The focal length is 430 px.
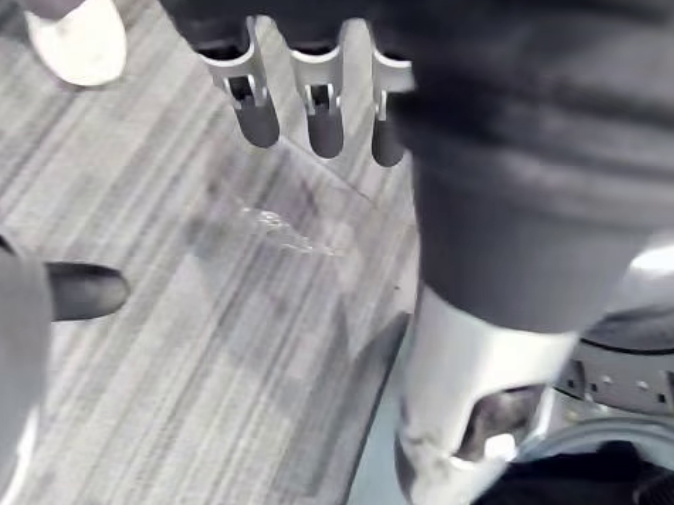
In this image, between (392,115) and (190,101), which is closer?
(392,115)

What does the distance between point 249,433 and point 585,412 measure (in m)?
0.431

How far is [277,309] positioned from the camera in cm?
64.7

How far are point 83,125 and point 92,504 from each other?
17.70 inches

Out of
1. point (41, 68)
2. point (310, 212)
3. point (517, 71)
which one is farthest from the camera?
point (310, 212)

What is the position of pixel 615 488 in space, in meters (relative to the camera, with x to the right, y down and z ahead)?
(0.269, 0.229, 0.397)

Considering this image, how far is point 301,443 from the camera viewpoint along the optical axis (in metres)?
0.647

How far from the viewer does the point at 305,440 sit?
65.1 cm

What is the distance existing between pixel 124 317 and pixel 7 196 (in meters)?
0.183

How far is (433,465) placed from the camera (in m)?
0.078

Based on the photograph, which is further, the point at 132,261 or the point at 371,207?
the point at 371,207

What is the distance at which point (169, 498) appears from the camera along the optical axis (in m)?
0.560

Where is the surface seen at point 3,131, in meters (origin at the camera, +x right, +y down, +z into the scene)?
(-0.375, -0.137, 0.509)

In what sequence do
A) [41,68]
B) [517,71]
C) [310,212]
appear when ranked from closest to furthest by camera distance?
[517,71]
[41,68]
[310,212]

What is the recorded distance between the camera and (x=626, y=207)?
0.049 m

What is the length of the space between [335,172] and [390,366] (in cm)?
34.7

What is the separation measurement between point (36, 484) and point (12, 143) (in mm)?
382

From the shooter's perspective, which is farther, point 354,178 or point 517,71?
point 354,178

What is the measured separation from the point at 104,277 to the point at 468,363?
0.563 meters

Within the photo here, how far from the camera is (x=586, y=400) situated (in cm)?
40.7

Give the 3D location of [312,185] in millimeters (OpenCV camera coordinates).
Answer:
(-38, -110, 695)

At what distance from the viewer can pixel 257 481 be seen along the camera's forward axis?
612 mm

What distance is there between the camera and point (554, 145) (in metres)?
0.048
